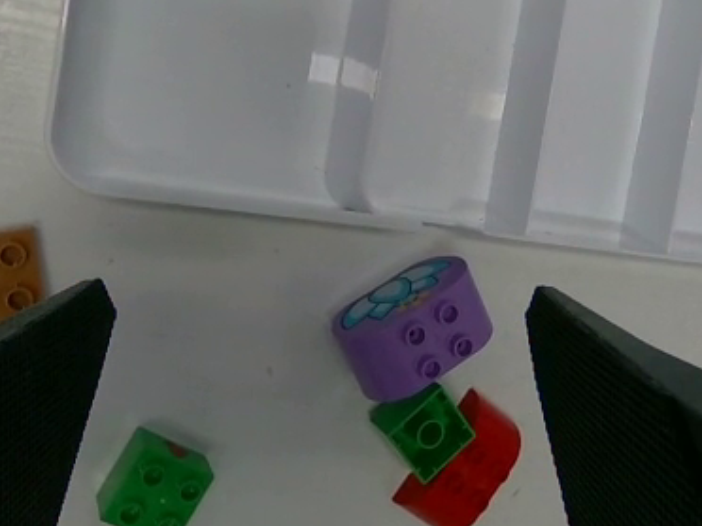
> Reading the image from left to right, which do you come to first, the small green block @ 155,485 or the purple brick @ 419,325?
the small green block
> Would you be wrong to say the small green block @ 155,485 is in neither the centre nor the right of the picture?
no
